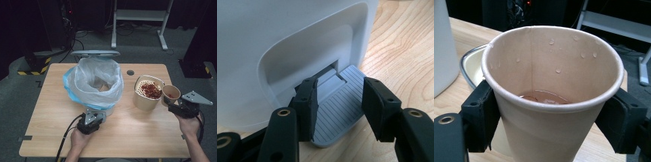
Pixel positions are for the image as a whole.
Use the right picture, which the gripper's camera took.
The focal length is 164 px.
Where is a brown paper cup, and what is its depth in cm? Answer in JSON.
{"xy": [550, 106], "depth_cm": 5.7}
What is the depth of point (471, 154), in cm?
24.9
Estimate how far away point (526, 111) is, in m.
0.062
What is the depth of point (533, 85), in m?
0.141
